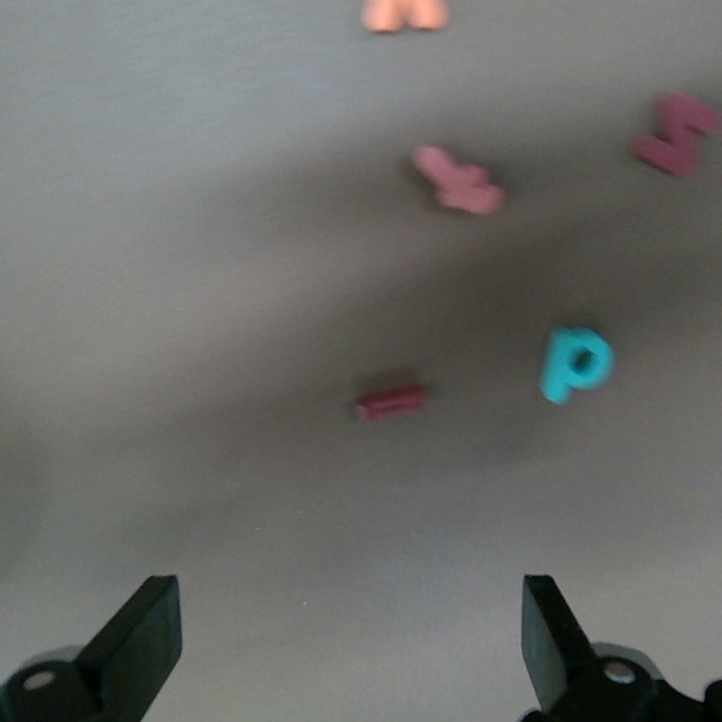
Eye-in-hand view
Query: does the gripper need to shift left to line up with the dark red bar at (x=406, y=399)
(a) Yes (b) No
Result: (b)
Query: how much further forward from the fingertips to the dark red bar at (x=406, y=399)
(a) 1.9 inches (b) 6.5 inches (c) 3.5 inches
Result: (c)
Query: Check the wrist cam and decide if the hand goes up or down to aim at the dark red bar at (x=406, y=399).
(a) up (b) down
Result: (a)
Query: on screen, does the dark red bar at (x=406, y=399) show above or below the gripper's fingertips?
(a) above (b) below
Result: (a)
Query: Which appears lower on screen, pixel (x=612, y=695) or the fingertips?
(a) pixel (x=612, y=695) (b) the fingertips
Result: (a)
